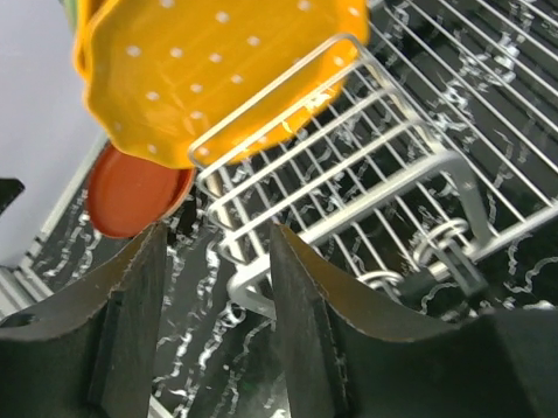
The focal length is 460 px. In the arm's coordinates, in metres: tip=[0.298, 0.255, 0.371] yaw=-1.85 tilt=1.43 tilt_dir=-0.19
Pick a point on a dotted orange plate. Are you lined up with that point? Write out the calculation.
Dotted orange plate: at (215, 8)
Going straight down, the gripper lands at: (423, 366)
Offset right in the image ≈ -0.026 m
Offset up in the image ≈ 0.167 m
Image right, in the arm's axes = (cos(yaw), sin(yaw)) = (cos(-1.85), sin(-1.85)) = (-0.276, -0.961)
Image up, in the arm's axes = (-sin(yaw), cos(yaw)) = (0.961, -0.276)
Move = offset right × image right + offset up × image up = -0.026 × (-0.276, -0.961) + 0.167 × (0.961, -0.276) = (0.168, -0.021) m
New position = tip + move = (0.298, 0.255) + (0.168, -0.021) = (0.466, 0.234) m
Length of the move = √(0.168² + (-0.021)²) = 0.169 m
Lined up (within 0.02 m)? 0.169 ≥ 0.02, so no
